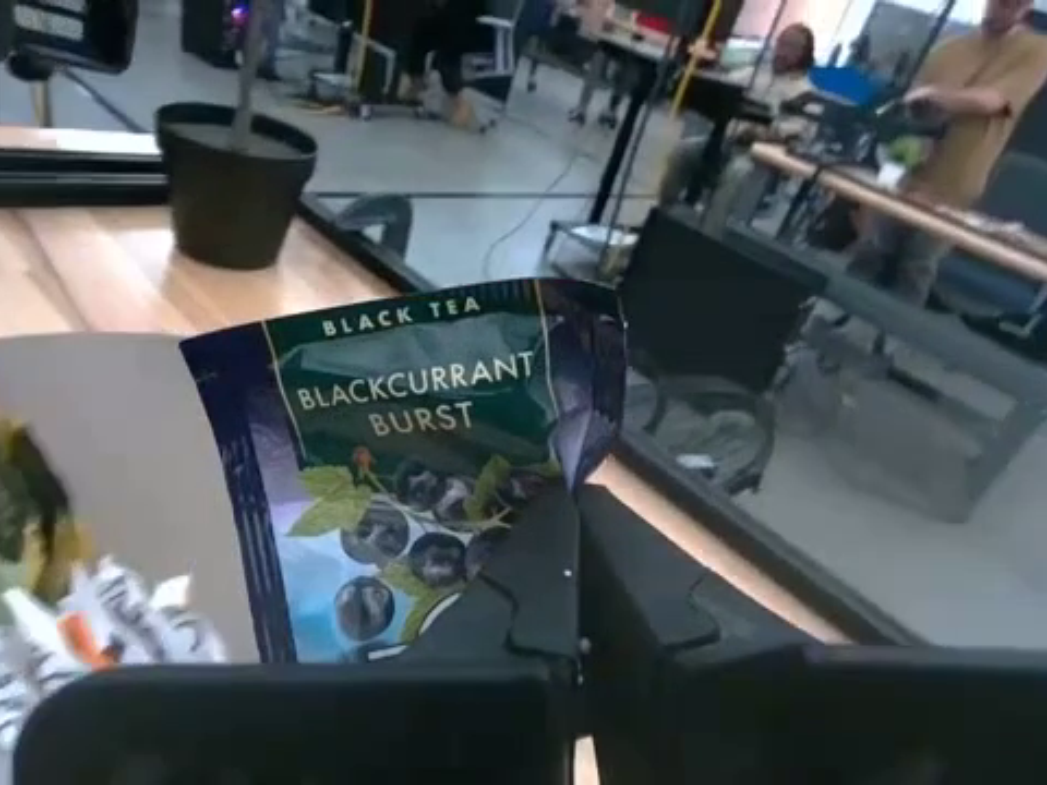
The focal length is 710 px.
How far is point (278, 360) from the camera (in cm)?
12.3
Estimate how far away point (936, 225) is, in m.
2.325
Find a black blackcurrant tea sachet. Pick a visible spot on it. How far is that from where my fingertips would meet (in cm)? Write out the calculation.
Where the fingertips would meet: at (573, 517), depth: about 10.9 cm
Black blackcurrant tea sachet: at (406, 411), depth: about 12.3 cm
Ahead = object depth - fingertip depth = 12.3 - 10.9 = 1.4 cm
Right of the fingertips: about -2.7 cm
Down from the fingertips: about -1.6 cm
Total distance = sqrt(ahead^2 + right^2 + down^2) = sqrt(1.4^2 + (-2.7)^2 + (-1.6)^2) = 3.4 cm
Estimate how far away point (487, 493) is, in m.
0.123
